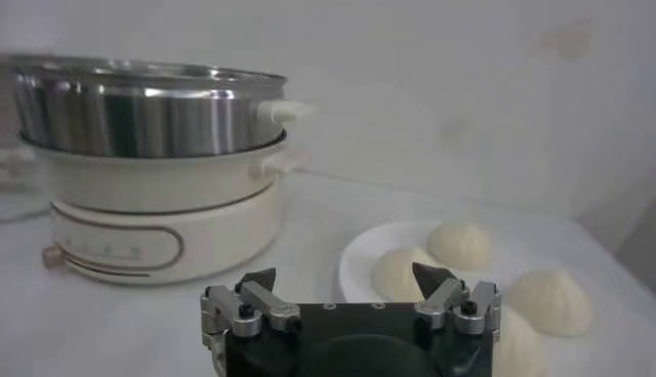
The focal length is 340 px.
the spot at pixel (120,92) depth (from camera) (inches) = 11
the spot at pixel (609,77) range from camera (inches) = 23
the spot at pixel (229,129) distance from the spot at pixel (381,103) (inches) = 16
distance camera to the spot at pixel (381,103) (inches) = 27
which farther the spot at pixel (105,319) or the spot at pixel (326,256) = spot at pixel (326,256)
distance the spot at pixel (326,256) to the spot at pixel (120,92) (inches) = 12
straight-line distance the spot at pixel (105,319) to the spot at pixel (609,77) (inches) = 32
